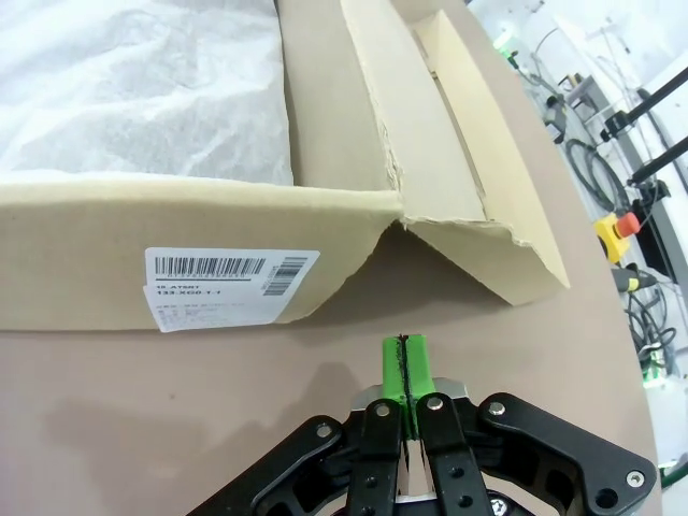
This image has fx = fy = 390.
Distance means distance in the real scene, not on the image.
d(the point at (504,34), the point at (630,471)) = 0.810 metres
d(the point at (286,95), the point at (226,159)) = 0.076 metres
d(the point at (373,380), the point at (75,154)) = 0.179 metres
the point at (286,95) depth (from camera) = 0.193 metres
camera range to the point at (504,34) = 0.643 metres
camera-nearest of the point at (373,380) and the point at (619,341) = The point at (373,380)
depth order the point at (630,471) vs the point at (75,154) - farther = The point at (75,154)
